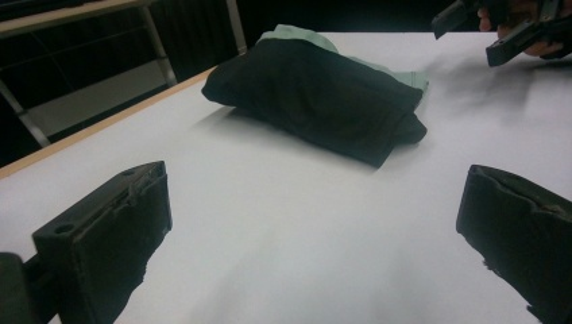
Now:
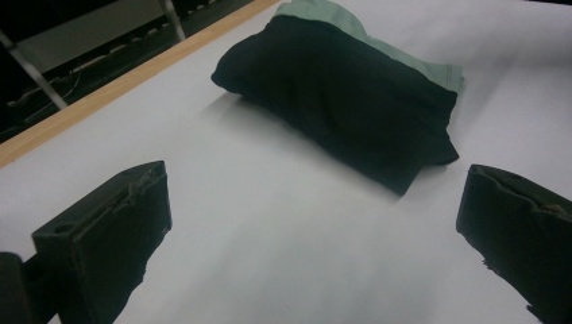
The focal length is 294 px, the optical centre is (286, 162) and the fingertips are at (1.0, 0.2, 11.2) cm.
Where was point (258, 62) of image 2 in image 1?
[242, 70]
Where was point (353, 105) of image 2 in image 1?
[327, 94]
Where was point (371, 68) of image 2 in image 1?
[342, 69]
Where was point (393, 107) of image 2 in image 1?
[363, 93]
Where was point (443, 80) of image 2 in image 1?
[409, 81]
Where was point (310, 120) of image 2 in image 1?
[290, 111]
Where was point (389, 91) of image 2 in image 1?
[359, 83]
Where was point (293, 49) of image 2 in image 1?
[273, 57]
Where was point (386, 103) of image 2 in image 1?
[357, 91]
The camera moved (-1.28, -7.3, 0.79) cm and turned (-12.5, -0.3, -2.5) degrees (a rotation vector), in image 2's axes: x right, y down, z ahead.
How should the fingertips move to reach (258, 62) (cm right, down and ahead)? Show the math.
Same point in image 1: (242, 70)
Lens distortion: small
With the camera's turn undone = (242, 70) rotated by (12.5, 0.3, 2.5) degrees = (245, -9)
Disparity in y = -9 − 62 = -71 px
Pixels from centre = -9 − 162 = -171 px
Depth = (focal length × move down − pixels from centre × move ahead) / disparity = (294 × (-7.3) − (-171) × 0.79) / (-71) = (-2146.2 − (-135.09)) / (-71) = -2011.11 / (-71) = 28.3 cm
Right of the camera = (x − centre x) × depth / focal length = (258 − 286) × 28.3 / 294 = -2.7 cm
Down from the camera = (y − centre y) × depth / focal length = (62 − 162) × 28.3 / 294 = -9.6 cm
Offset = (right, down, depth) − fingertips = (-2.7, -9.6, 28.3) − (1.0, 0.2, 11.2) = (-3.7, -9.8, 17.1) cm
Would the fingertips close on that exact spot? no
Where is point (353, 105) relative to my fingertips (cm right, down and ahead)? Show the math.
Same point in image 1: (327, 94)
Lens distortion: small
With the camera's turn undone = (327, 94) rotated by (12.5, 0.3, 2.5) degrees = (337, 24)
Disparity in y = 24 − 105 = -81 px
Pixels from centre = 24 − 162 = -138 px
Depth = (focal length × move down − pixels from centre × move ahead) / disparity = (294 × (-7.3) − (-138) × 0.79) / (-81) = (-2146.2 − (-109.02)) / (-81) = -2037.18 / (-81) = 25.2 cm
Right of the camera = (x − centre x) × depth / focal length = (353 − 286) × 25.2 / 294 = 5.7 cm
Down from the camera = (y − centre y) × depth / focal length = (105 − 162) × 25.2 / 294 = -4.9 cm
Offset = (right, down, depth) − fingertips = (5.7, -4.9, 25.2) − (1.0, 0.2, 11.2) = (4.7, -5.1, 14.0) cm
Would the fingertips close on that exact spot? no
